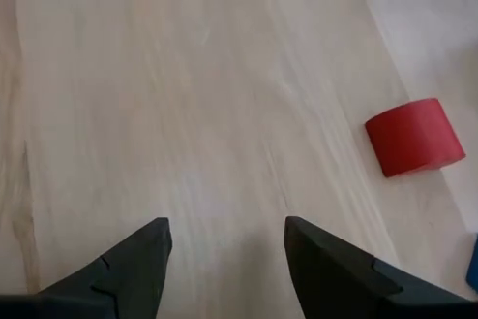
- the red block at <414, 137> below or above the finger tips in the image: above
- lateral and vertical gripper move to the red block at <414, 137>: 86 millimeters to the right and 24 millimeters up
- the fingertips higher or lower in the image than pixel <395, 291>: higher
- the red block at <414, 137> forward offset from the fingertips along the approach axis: 40 millimeters
